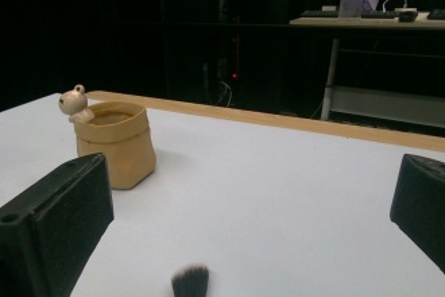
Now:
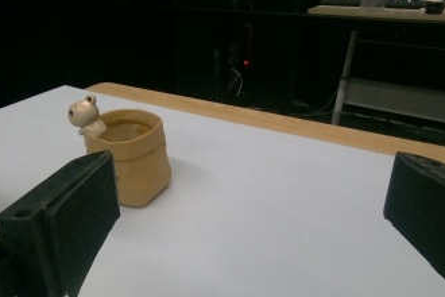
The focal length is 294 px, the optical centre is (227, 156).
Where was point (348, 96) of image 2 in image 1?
[334, 103]
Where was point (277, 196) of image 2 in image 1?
[254, 176]
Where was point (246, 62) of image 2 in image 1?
[234, 75]
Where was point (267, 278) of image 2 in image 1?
[242, 240]
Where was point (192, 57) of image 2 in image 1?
[181, 70]
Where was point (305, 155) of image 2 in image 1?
[281, 143]
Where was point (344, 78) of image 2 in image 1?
[329, 87]
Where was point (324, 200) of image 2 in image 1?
[297, 177]
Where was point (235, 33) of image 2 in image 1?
[223, 47]
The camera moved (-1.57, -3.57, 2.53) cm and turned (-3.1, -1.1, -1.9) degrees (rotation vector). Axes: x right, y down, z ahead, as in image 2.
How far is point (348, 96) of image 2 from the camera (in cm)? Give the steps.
Same point in image 1: (334, 103)
Lens distortion: small
Corrected for the turn = (334, 103) rotated by (3.1, 1.1, 1.9) degrees = (344, 90)
Shift in y = 90 − 96 = -6 px, too small to triangulate
Depth ≈ 159.6 cm
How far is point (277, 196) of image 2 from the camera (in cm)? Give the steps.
Same point in image 1: (254, 176)
Lens distortion: small
Corrected for the turn = (254, 176) rotated by (3.1, 1.1, 1.9) degrees = (259, 161)
Shift in y = 161 − 196 = -35 px
Pixels from centre = 161 − 156 = 5 px
Depth = (focal length × move down − pixels from centre × move ahead) / shift = (294 × (-3.57) − 5 × 2.53) / (-35) = (-1049.58 − 12.65) / (-35) = -1062.23 / (-35) = 30.3 cm
